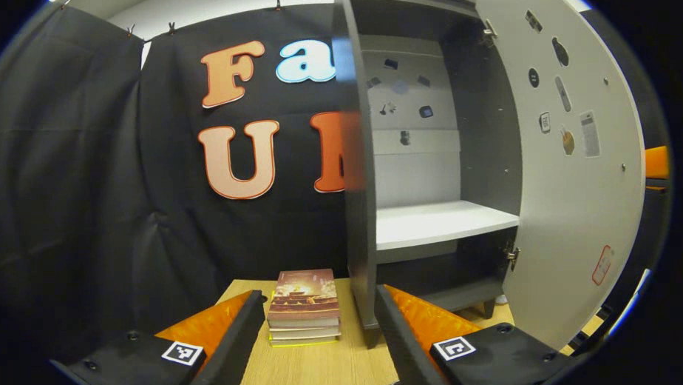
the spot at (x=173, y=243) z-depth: 0.784m
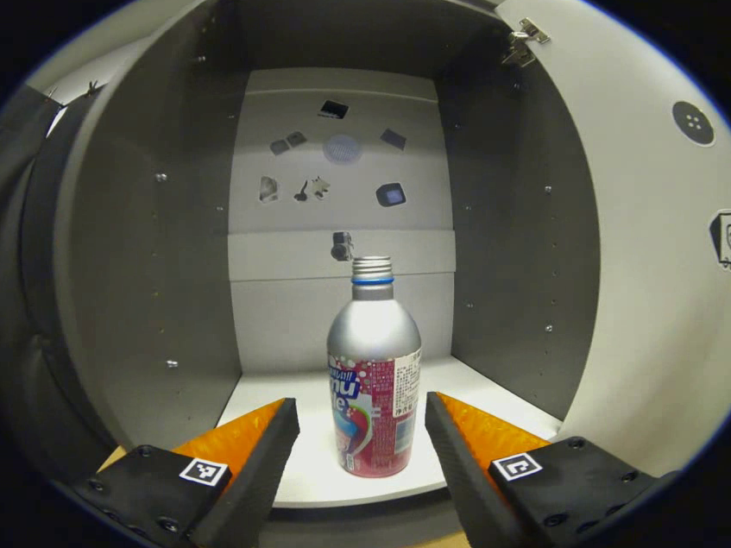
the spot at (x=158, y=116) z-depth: 0.135m
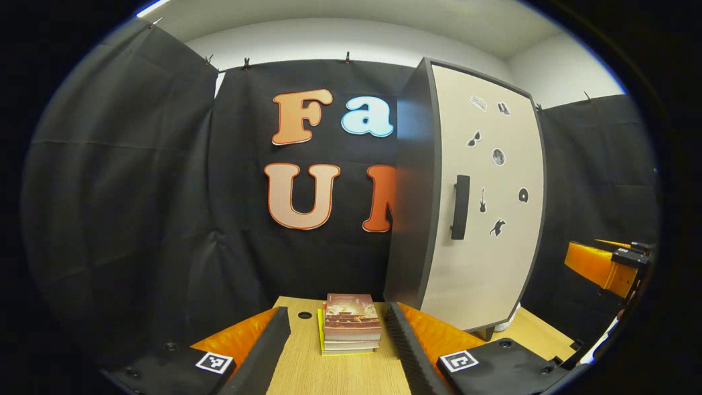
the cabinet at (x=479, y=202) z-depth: 0.436m
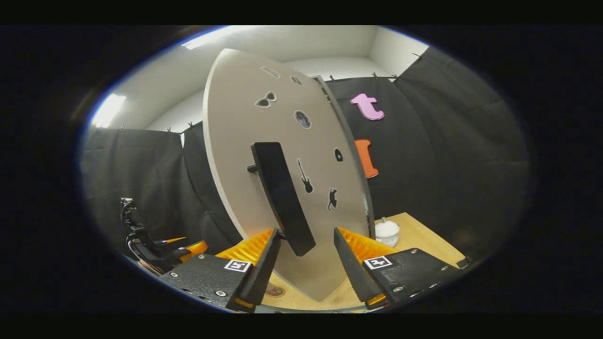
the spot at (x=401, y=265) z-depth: 0.044m
